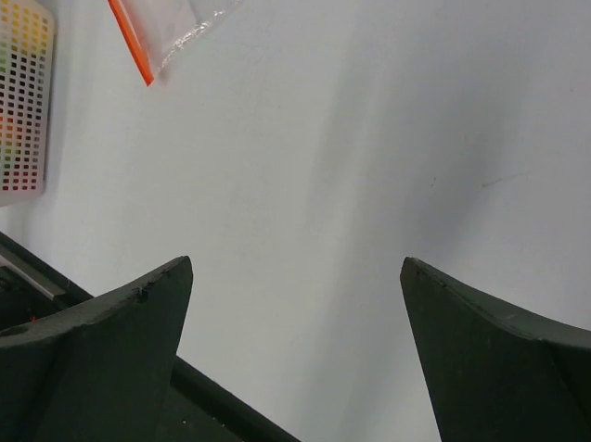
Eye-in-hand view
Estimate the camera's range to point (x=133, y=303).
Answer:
Somewhere near 0.098 metres.
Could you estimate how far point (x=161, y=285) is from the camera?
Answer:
It's about 0.118 metres away.
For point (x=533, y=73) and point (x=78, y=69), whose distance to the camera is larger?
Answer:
Point (x=78, y=69) lies farther out.
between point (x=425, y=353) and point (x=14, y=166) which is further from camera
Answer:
It's point (x=14, y=166).
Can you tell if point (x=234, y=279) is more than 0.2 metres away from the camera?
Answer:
yes
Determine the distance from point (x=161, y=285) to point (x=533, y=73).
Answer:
They're about 0.289 metres apart.
